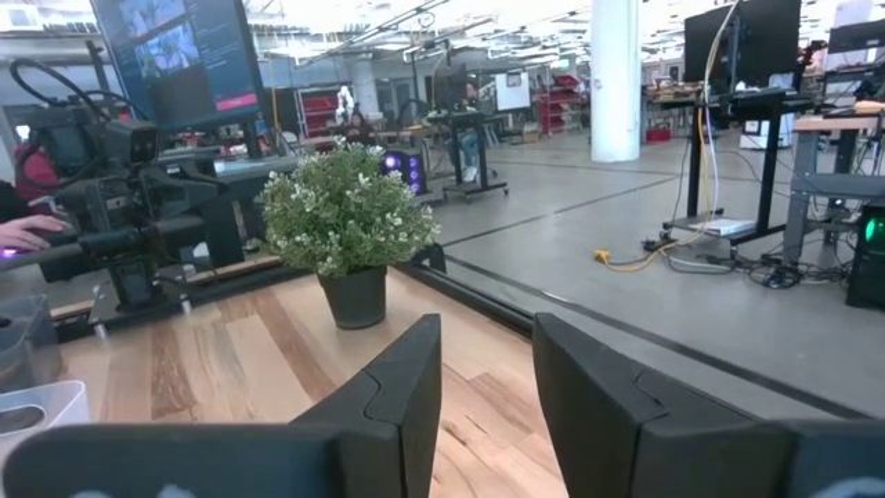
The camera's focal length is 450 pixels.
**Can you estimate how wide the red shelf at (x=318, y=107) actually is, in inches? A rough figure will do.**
14in

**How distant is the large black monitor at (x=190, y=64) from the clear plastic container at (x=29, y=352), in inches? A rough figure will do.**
33in

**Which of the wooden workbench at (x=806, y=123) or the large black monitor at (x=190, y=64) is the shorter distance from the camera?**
the large black monitor

